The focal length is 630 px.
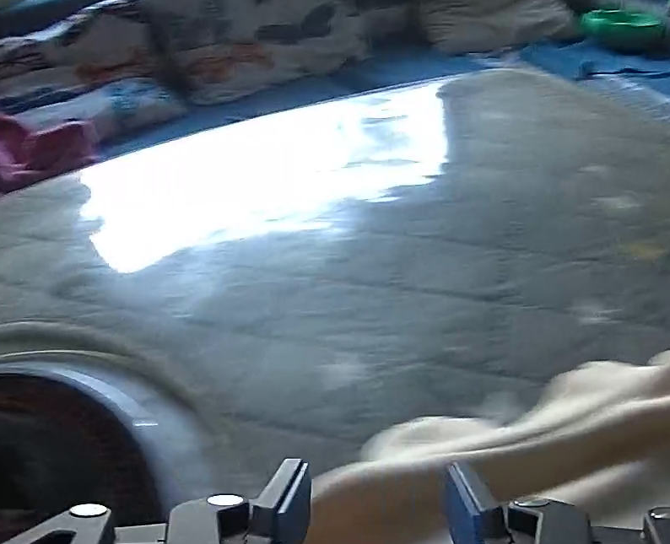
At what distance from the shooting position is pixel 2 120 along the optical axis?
1.284m

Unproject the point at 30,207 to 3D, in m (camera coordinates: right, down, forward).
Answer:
(-0.238, -0.053, 0.447)

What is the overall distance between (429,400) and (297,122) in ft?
1.119

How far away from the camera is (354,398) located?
0.854 feet

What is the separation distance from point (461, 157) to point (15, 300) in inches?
12.81

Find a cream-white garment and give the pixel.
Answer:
(586, 473)

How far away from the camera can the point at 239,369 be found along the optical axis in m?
0.282

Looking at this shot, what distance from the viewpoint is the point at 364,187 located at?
0.422 meters

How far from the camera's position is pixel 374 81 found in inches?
67.02

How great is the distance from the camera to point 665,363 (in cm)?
22.5

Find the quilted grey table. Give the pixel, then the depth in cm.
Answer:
(340, 254), 35.4 cm

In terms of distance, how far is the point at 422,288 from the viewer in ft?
1.060

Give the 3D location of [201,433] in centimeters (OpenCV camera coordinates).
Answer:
(-5.7, 6.7, 25.3)

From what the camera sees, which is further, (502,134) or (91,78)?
(91,78)

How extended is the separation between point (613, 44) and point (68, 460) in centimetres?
211.7

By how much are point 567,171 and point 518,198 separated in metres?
0.061

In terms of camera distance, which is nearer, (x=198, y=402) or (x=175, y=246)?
(x=198, y=402)

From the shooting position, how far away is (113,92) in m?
1.511
